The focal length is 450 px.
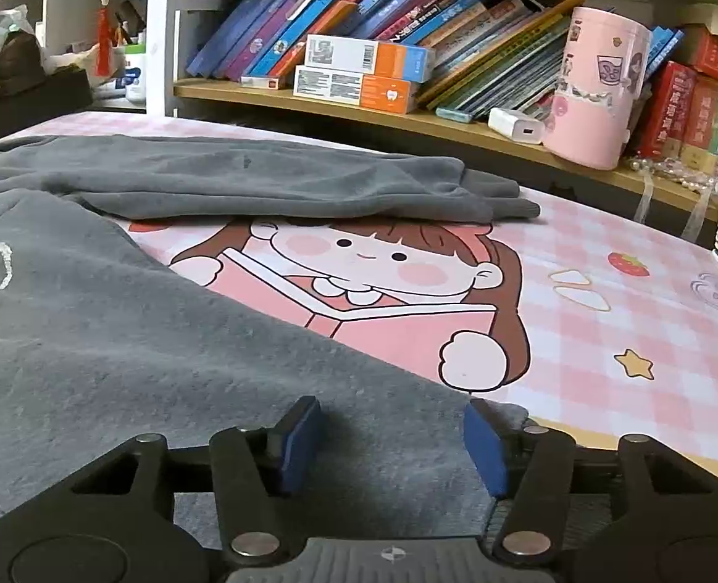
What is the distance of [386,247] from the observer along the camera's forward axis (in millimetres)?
302

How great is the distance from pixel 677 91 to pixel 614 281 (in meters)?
0.316

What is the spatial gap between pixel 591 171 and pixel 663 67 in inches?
6.72

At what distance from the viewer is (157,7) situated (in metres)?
0.496

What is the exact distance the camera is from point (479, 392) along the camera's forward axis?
0.194 m

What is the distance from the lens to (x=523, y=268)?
0.297 metres

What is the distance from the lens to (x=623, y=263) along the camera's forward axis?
32.6cm

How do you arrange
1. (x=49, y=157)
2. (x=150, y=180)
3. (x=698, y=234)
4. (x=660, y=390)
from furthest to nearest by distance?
(x=698, y=234) > (x=49, y=157) > (x=150, y=180) > (x=660, y=390)

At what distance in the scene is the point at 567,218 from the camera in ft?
1.284

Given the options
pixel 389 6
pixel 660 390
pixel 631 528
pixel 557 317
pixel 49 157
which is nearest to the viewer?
pixel 631 528

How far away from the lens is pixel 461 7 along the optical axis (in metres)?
0.456

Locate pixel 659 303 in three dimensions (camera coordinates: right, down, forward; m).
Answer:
(0.212, 0.008, 0.277)

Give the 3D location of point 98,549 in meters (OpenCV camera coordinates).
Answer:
(-0.037, 0.036, 0.049)

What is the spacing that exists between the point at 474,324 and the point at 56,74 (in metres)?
0.776

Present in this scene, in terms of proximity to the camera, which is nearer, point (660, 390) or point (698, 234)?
point (660, 390)

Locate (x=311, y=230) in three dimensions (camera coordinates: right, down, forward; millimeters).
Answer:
(-33, -42, 312)

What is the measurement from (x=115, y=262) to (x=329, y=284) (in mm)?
119

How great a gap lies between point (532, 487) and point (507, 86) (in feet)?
1.692

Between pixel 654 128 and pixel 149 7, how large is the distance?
0.668 m

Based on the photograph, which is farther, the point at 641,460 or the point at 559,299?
the point at 559,299

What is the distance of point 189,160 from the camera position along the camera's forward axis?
1.180 feet

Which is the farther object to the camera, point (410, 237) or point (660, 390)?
point (410, 237)

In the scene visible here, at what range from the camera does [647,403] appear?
0.192 metres
